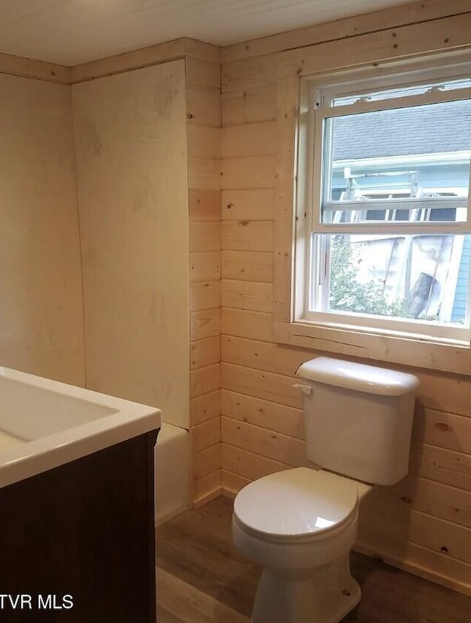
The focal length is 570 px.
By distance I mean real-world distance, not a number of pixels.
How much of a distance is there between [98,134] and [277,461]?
178cm

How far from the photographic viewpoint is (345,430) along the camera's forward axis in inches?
82.9

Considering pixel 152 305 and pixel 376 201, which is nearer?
pixel 376 201

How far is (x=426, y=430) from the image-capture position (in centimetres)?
215

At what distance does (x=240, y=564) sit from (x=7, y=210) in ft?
6.20

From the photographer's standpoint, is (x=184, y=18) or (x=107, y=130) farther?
(x=107, y=130)

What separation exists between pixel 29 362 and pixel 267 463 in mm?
1275

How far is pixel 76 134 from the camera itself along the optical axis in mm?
2855

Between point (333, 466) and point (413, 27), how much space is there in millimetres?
1613

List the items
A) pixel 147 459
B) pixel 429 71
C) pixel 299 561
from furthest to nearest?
pixel 429 71 > pixel 299 561 > pixel 147 459

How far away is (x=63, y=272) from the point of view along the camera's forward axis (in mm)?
2918

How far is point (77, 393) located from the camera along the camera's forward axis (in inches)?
61.7

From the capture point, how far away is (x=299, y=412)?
99.2 inches

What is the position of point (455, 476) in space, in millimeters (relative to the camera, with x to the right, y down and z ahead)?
(812, 610, 2102)

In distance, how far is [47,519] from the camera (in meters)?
1.22

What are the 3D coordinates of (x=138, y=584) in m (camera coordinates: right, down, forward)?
(-0.25, 0.71, 1.47)

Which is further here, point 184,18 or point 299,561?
point 184,18

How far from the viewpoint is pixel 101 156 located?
2772 mm

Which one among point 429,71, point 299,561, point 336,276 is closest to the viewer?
point 299,561

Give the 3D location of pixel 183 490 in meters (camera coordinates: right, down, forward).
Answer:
(-0.25, 0.84, 2.68)

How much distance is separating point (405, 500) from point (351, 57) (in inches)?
67.6

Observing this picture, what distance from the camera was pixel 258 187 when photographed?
2500 millimetres

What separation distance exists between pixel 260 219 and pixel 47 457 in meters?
1.58
